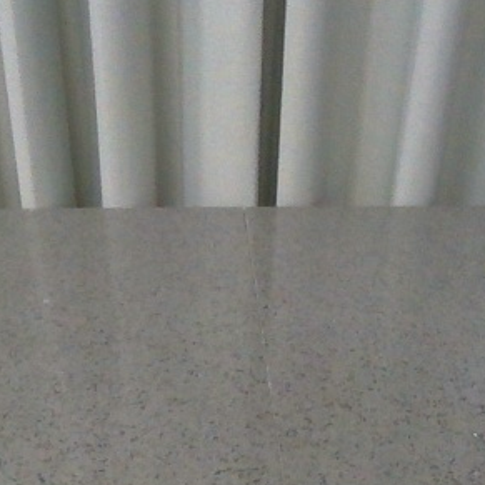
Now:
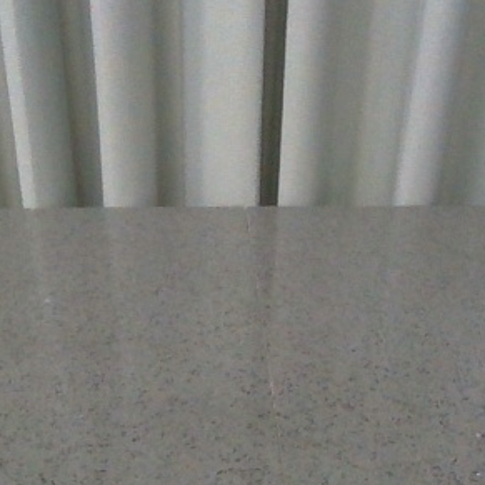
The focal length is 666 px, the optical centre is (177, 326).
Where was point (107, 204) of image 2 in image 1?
[106, 204]
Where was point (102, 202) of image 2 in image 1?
[101, 203]
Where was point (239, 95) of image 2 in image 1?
[237, 96]
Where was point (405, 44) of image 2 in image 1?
[403, 44]
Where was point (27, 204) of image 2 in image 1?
[26, 205]
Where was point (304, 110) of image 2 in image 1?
[302, 111]
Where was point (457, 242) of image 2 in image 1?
[455, 242]
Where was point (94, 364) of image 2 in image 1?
[92, 364]
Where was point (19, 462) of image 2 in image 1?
[17, 462]
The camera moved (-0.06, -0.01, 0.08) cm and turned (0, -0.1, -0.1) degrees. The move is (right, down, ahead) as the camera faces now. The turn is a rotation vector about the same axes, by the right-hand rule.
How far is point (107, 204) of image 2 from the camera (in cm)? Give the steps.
Match in image 1: (106, 204)
Lens distortion: small
Without the rotation = (106, 204) rotated by (0, 0.1, 0.1) degrees = (107, 204)
Disparity in x = 107 - 107 = 0 px, too small to triangulate
Depth: about 70.1 cm
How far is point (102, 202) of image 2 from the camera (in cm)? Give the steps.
Match in image 1: (101, 203)
Lens distortion: small
Without the rotation = (101, 203) rotated by (0, 0.1, 0.1) degrees = (102, 203)
Disparity in y = 203 - 202 = 1 px, too small to triangulate
Depth: about 71.7 cm
